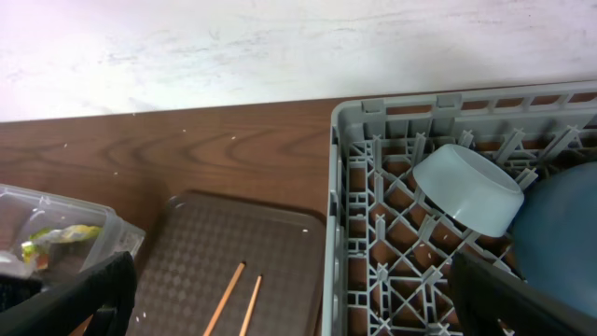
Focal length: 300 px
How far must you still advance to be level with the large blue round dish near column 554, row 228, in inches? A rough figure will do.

7 inches

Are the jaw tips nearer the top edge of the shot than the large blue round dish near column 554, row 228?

no

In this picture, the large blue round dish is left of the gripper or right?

right

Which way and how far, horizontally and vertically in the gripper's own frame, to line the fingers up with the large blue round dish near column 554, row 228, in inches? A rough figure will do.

10 inches to the right, 4 inches down

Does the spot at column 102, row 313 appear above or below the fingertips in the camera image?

below

